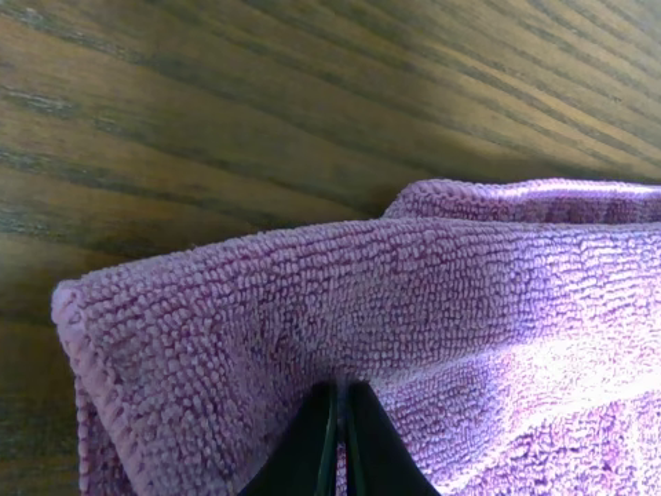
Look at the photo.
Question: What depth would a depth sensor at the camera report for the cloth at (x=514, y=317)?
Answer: ~105 mm

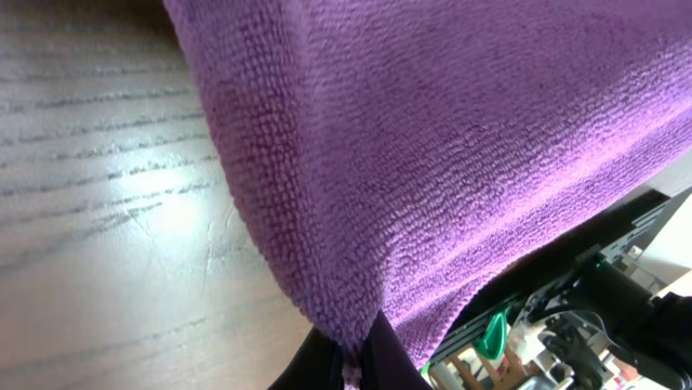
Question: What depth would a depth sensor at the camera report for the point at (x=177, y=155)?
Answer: ~120 mm

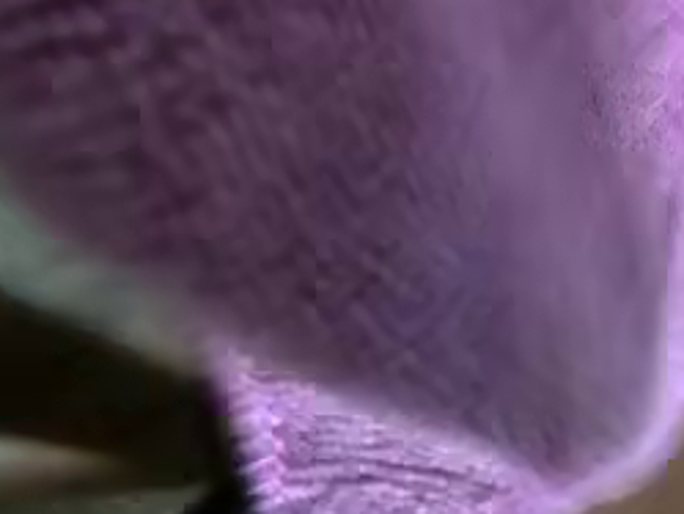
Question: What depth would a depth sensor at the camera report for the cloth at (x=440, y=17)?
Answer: ~71 mm

